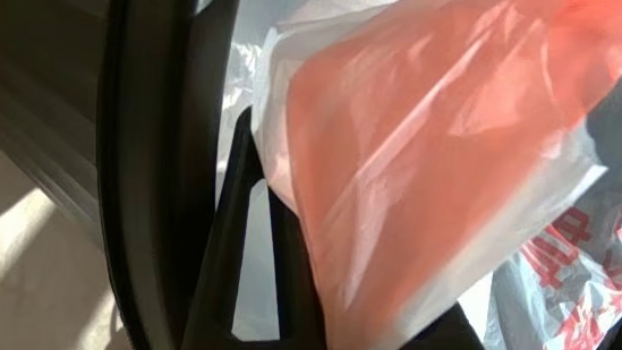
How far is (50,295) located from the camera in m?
0.429

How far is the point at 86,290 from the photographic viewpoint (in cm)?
45.6

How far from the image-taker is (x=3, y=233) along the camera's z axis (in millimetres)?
384

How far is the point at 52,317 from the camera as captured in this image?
43.7 centimetres
